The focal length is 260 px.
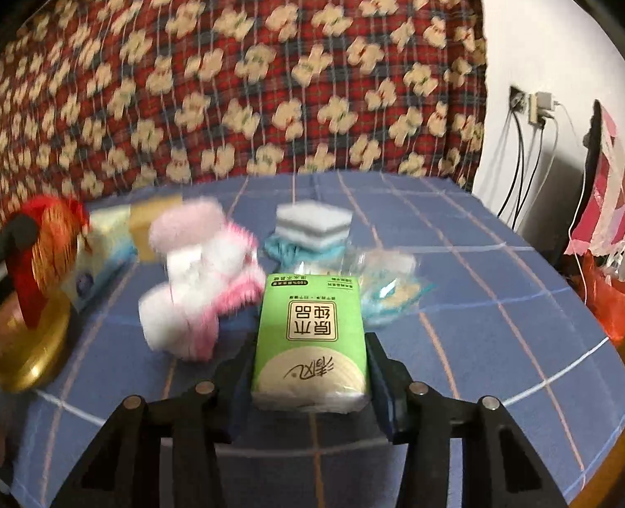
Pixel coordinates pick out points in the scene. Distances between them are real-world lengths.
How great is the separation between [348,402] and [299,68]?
0.509 metres

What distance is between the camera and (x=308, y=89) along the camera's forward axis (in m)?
0.412

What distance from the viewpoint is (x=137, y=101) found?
1.134 feet

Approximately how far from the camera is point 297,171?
508 mm

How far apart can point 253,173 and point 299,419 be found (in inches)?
18.74

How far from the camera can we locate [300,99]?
0.424 m

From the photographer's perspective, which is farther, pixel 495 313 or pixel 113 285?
pixel 113 285

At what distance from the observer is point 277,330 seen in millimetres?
105

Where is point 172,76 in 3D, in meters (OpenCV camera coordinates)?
(-0.260, -0.343, 0.339)

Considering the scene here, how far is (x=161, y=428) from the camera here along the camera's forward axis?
0.182 feet

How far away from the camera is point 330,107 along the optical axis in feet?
1.425

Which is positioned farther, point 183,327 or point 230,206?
point 230,206

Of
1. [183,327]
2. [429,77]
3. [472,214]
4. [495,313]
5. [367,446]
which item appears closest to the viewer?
[367,446]

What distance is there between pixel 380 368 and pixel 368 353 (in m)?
0.014

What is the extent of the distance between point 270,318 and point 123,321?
15.3 cm

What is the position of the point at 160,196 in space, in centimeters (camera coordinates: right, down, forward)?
(-29.1, -11.6, 41.9)

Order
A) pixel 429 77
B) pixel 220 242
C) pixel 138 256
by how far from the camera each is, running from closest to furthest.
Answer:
pixel 220 242 < pixel 138 256 < pixel 429 77

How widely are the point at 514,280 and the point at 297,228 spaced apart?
0.790 feet

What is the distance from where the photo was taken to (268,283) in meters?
0.127

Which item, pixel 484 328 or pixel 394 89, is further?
pixel 394 89

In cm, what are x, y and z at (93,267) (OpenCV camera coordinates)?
(-22.3, 0.8, 18.7)

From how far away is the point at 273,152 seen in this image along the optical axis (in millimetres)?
481

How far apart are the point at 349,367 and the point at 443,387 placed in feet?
0.275
